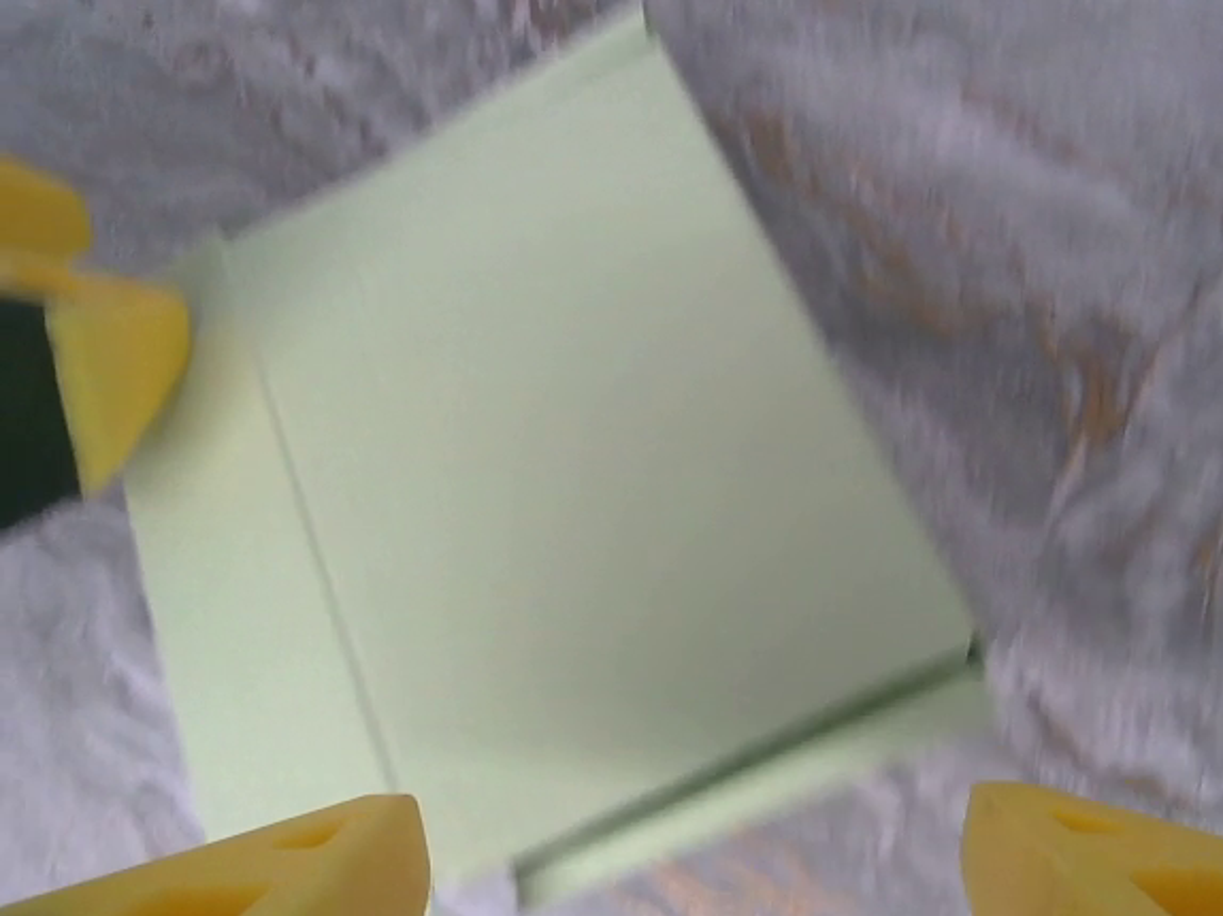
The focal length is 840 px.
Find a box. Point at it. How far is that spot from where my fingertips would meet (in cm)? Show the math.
Where the fingertips would meet: pixel (694, 827), depth ≈ 9.3 cm
Box: pixel (576, 469), depth ≈ 15.0 cm
Ahead = object depth - fingertip depth = 15.0 - 9.3 = 5.7 cm
Right of the fingertips ≈ -2.1 cm
Down from the fingertips ≈ -4.3 cm
Straight-line distance = √(ahead² + right² + down²) = √(5.7² + (-2.1)² + (-4.3)²) = 7.4 cm
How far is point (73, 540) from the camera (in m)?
0.256
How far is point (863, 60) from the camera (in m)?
0.209
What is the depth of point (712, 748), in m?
0.135
